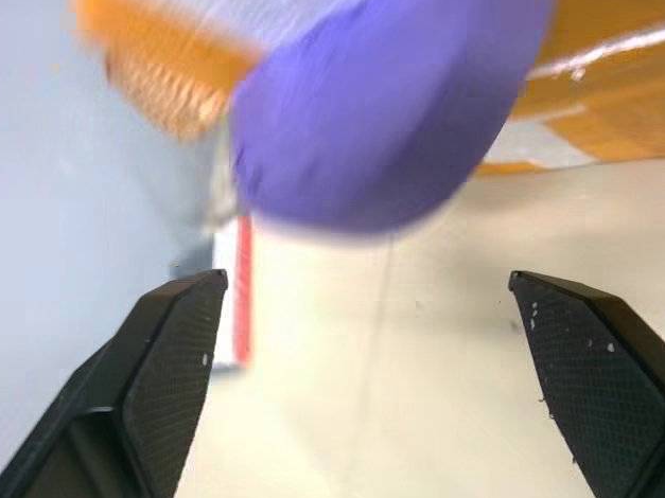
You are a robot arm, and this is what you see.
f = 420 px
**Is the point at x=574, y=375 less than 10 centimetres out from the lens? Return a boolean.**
true

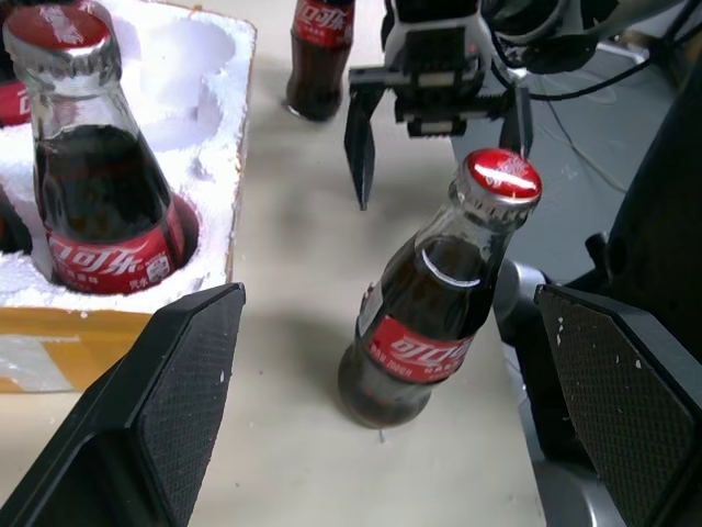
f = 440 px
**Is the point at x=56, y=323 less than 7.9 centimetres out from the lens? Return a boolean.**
false

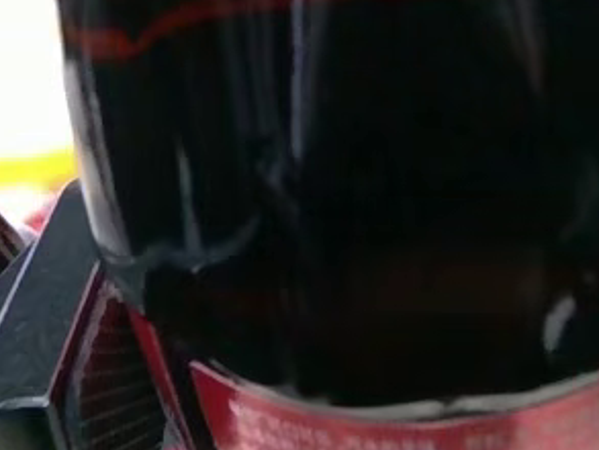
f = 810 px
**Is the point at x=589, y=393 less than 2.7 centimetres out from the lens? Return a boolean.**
false

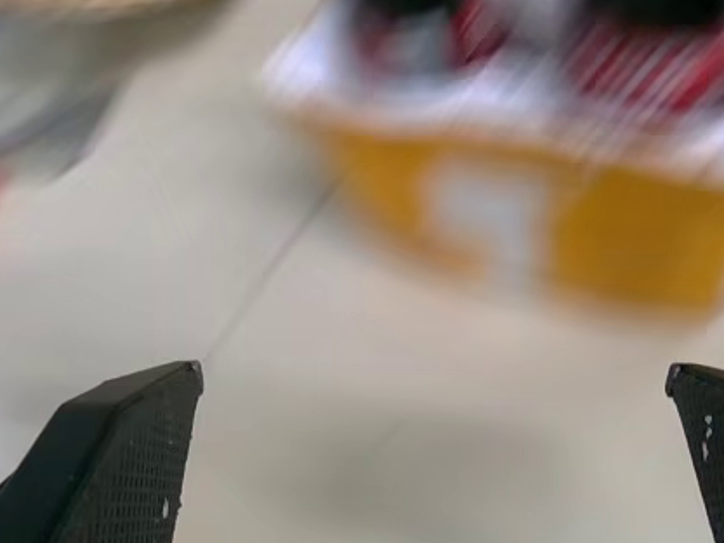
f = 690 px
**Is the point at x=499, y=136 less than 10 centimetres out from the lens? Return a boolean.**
false

